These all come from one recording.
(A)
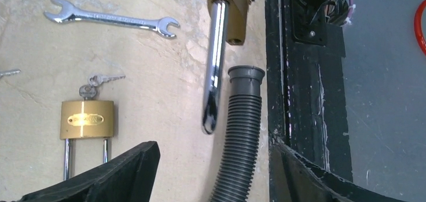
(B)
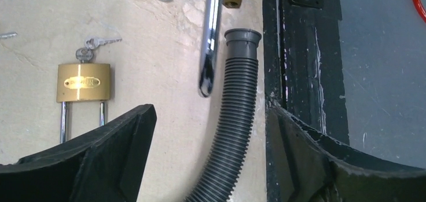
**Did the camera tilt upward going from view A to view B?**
no

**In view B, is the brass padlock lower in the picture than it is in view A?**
no

